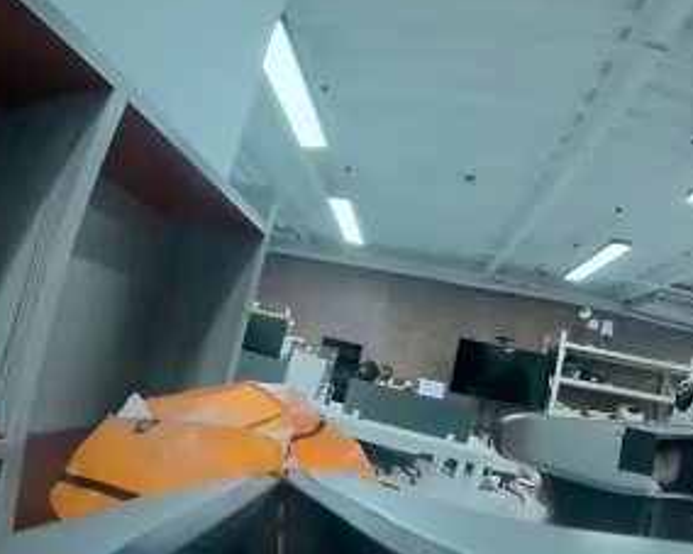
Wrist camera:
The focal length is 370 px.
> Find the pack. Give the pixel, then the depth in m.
(198, 440), 0.11 m
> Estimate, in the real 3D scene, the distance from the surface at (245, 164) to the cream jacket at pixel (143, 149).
The camera can't see the cream jacket from here.
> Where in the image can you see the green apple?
I don't see any green apple in this image.
